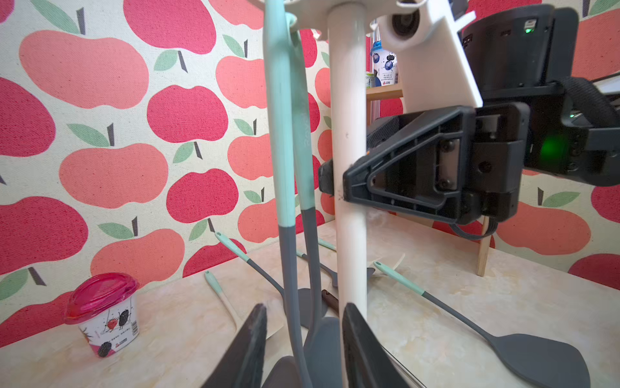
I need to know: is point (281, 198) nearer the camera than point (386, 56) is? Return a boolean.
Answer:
True
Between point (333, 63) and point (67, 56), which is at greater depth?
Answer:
point (67, 56)
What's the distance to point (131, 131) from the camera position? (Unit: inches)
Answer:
18.9
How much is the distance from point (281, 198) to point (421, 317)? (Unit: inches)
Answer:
17.7
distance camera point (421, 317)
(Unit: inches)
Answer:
16.4
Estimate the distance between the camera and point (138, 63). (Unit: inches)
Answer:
18.6
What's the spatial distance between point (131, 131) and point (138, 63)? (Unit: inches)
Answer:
5.4
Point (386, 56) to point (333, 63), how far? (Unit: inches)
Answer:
23.0
